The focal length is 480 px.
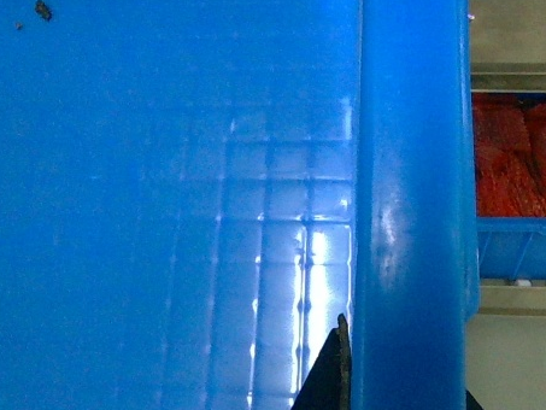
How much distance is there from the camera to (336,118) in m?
0.252

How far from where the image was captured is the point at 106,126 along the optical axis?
0.889 feet

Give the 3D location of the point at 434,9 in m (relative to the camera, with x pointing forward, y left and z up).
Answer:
(0.076, -0.026, 0.031)

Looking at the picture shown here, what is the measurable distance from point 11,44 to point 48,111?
1.94 inches

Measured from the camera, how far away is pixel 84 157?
0.268 m

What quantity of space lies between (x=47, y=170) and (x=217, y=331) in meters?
0.128

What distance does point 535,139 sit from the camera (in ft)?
3.125

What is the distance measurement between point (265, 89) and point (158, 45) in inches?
2.66

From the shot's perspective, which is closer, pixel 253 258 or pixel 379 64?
pixel 379 64

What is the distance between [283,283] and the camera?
0.228 m

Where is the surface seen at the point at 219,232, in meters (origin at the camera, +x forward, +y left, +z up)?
(0.243, 0.026, -0.014)

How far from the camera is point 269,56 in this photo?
0.267m

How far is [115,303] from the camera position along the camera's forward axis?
0.787 feet

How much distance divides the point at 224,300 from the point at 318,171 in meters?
0.078

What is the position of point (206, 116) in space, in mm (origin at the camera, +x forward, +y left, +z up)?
(263, 35, 47)

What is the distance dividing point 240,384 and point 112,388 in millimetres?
60

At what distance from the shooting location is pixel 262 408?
209 millimetres

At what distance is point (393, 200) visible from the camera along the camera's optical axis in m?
0.070

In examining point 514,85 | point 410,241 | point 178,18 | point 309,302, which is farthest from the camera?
point 514,85

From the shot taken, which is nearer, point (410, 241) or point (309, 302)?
point (410, 241)

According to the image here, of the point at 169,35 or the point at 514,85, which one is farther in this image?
the point at 514,85

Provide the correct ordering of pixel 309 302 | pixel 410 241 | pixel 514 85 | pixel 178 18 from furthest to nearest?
pixel 514 85 → pixel 178 18 → pixel 309 302 → pixel 410 241

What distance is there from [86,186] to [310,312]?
13.5 centimetres
